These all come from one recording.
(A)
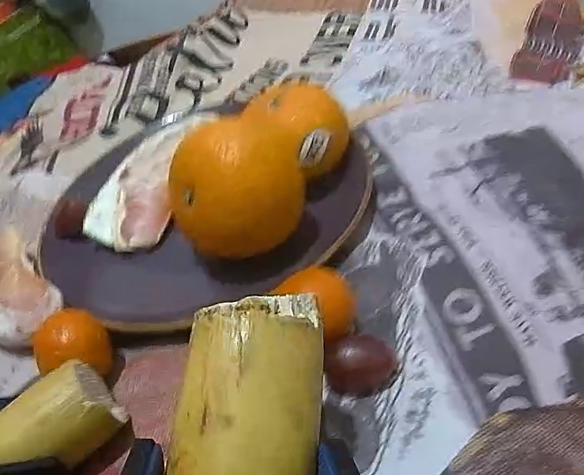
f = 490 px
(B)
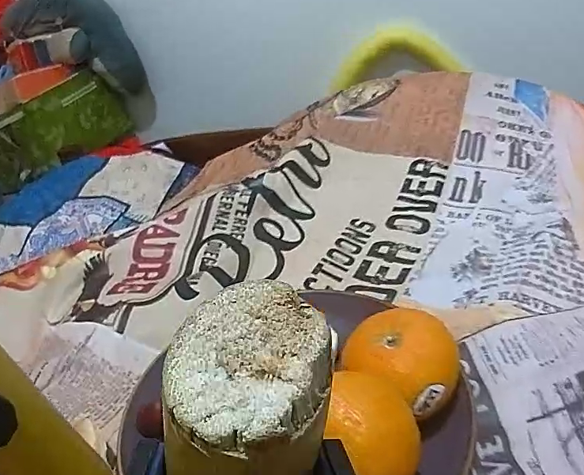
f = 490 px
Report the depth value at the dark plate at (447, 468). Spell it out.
two hundred eight millimetres

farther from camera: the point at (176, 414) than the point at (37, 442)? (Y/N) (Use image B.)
N

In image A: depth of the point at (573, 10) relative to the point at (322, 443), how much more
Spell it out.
three hundred sixty-four millimetres

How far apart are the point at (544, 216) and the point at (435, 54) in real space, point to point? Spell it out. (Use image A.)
two hundred thirty-two millimetres

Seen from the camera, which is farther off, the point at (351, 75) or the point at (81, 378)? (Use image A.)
the point at (351, 75)

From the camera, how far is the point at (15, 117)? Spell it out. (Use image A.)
nine hundred forty-six millimetres

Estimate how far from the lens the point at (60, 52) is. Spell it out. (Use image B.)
one thousand four hundred sixty-six millimetres

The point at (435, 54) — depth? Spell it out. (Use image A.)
four hundred three millimetres

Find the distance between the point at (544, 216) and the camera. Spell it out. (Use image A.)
two hundred twenty-six millimetres

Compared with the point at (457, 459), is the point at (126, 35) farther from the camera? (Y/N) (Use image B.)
Y

